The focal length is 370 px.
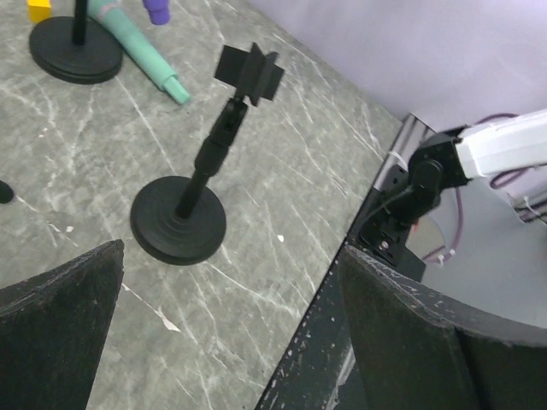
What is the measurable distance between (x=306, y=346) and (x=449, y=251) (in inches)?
12.45

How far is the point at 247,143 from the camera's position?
533 mm

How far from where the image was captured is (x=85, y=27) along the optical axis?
1.472 ft

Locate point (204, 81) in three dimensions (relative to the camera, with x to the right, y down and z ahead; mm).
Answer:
(-107, -190, 563)

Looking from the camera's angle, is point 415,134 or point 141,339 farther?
point 415,134

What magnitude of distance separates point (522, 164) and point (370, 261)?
39.9 centimetres

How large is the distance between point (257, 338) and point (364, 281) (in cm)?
30.0

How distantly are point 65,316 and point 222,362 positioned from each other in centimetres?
29.3

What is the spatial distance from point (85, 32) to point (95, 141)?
0.173m

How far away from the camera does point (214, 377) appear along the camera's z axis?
0.350m

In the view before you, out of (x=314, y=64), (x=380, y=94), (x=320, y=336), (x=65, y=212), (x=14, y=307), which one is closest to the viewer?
(x=14, y=307)

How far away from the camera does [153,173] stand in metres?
0.437

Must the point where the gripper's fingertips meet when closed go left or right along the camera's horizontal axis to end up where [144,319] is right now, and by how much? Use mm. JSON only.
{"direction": "left", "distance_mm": 108}

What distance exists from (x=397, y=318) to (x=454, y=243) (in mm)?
590

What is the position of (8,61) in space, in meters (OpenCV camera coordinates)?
(-0.323, -0.176, 0.423)

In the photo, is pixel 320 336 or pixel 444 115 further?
pixel 444 115

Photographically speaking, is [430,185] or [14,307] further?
[430,185]

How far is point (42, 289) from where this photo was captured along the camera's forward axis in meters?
0.089

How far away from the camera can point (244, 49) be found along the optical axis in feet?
2.144

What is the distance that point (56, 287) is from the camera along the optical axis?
93 mm

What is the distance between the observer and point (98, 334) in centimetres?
12.0

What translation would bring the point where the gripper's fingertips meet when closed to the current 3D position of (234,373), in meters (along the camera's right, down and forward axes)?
(-0.021, 0.149, 0.212)

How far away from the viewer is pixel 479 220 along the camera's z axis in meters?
0.689

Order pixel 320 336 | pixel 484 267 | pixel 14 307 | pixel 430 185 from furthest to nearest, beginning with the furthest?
pixel 484 267, pixel 430 185, pixel 320 336, pixel 14 307

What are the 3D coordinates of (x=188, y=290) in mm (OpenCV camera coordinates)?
(-90, 90, 382)

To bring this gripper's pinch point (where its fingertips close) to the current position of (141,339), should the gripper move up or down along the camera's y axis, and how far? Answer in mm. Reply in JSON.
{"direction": "down", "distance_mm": 108}

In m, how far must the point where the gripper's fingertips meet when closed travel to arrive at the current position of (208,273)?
0.267
